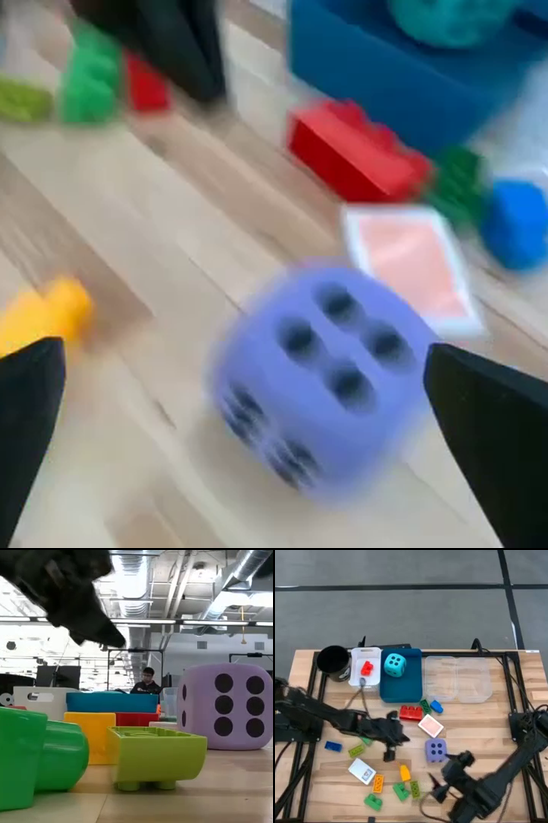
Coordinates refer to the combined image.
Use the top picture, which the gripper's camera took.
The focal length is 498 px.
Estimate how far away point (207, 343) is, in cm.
29.1
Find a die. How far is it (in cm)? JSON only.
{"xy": [324, 373], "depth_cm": 19.7}
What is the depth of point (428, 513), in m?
0.243
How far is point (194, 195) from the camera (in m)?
0.356
